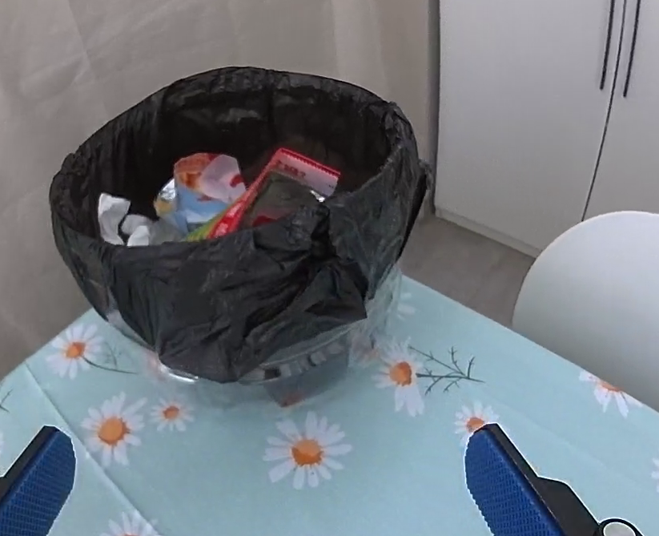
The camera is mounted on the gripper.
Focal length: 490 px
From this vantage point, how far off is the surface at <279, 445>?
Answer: I'd estimate 346mm.
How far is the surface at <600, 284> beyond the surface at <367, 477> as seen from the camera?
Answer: Approximately 116mm.
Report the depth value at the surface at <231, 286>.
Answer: 224mm or so.
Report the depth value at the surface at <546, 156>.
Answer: Its depth is about 1266mm.
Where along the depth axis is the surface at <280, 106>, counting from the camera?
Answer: About 404mm from the camera.
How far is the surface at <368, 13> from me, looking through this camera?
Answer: Maybe 960mm.
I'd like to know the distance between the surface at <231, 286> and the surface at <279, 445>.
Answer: Roughly 172mm in a straight line.
